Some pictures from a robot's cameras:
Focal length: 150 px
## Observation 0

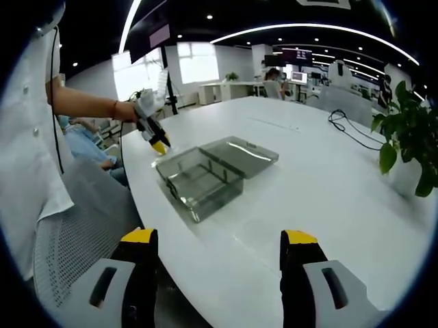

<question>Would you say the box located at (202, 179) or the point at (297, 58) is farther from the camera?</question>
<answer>the point at (297, 58)</answer>
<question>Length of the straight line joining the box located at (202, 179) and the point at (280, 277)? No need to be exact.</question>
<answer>around 25 centimetres</answer>
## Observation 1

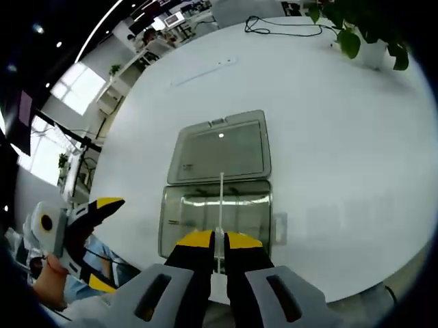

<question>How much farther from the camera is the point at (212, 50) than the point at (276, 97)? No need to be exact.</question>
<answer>around 22 centimetres</answer>
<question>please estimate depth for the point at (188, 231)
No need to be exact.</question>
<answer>around 22 centimetres</answer>
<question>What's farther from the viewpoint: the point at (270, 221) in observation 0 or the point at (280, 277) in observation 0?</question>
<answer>the point at (270, 221) in observation 0</answer>
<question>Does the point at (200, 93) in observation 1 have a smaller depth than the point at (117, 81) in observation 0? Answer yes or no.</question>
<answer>yes</answer>
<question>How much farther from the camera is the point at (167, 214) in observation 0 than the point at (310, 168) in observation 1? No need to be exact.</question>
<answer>7 centimetres</answer>
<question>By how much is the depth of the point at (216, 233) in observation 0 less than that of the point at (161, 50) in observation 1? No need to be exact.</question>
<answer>117 centimetres</answer>
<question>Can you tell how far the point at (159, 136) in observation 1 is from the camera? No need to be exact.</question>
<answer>around 36 centimetres</answer>
